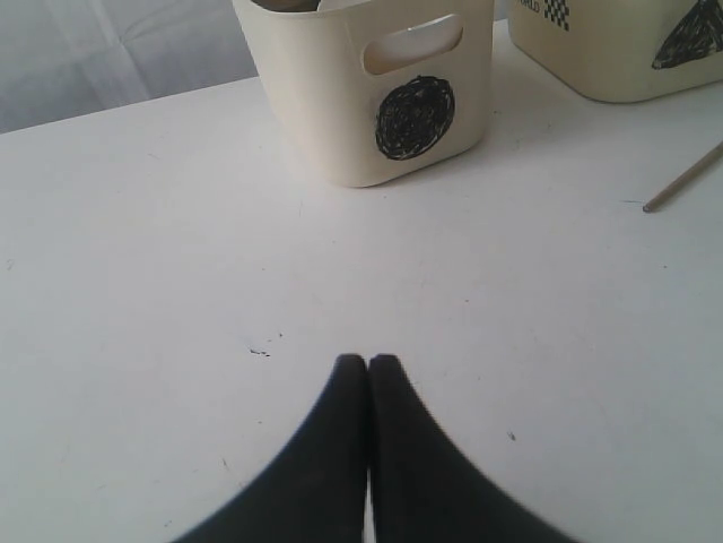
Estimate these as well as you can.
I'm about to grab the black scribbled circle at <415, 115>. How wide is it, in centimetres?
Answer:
It's about 6.8cm across.
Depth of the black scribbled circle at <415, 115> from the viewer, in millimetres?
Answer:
420mm.
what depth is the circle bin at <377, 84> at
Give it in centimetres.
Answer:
The circle bin at <377, 84> sits about 39.1cm away.
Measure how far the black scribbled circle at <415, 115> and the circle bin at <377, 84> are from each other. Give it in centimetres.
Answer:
Estimated: 4.3cm.
